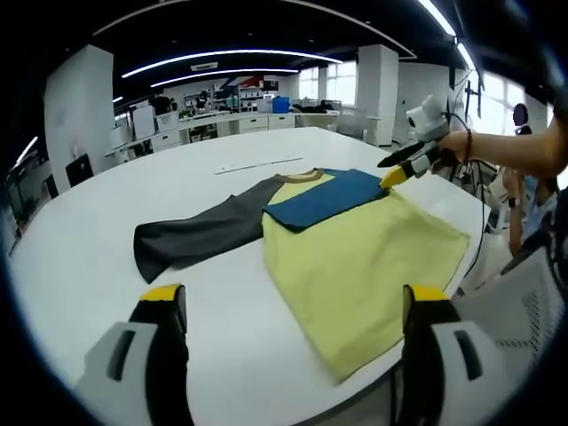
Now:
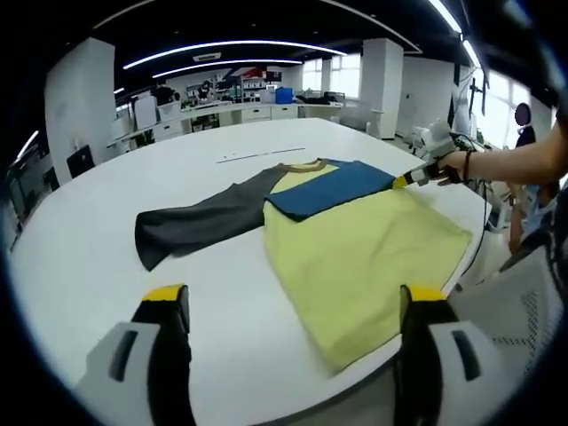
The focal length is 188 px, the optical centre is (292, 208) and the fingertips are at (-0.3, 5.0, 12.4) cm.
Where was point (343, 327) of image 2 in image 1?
[346, 336]
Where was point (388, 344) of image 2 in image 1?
[391, 350]
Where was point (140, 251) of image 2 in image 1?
[139, 263]
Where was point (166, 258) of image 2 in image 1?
[166, 270]
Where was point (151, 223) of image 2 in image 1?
[149, 235]
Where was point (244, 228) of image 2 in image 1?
[243, 240]
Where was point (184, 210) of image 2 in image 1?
[182, 223]
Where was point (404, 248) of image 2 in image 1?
[403, 254]
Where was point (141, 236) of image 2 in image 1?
[140, 248]
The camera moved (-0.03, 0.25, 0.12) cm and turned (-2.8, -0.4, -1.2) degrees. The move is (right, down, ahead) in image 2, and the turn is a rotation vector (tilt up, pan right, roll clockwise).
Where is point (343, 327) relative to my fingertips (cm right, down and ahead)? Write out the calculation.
Match in image 1: (346, 336)
Lens distortion: too large to triangulate
Estimated depth ≈ 15.9 cm
Right of the camera ≈ 5.3 cm
Down from the camera ≈ 12.3 cm
From the fingertips = (right, down, depth) − fingertips = (5.3, 12.3, 15.9) − (-0.3, 5.0, 12.4) = (5.6, 7.3, 3.5) cm
Would closing now pinch that exact spot? no
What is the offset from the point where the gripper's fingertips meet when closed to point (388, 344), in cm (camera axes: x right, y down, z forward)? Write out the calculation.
Match in image 1: (391, 350)
Lens distortion: too large to triangulate
Estimated depth ≈ 13.8 cm
Right of the camera ≈ 10.0 cm
Down from the camera ≈ 14.3 cm
From the fingertips = (right, down, depth) − fingertips = (10.0, 14.3, 13.8) − (-0.3, 5.0, 12.4) = (10.3, 9.3, 1.4) cm
Would closing now pinch that exact spot? no
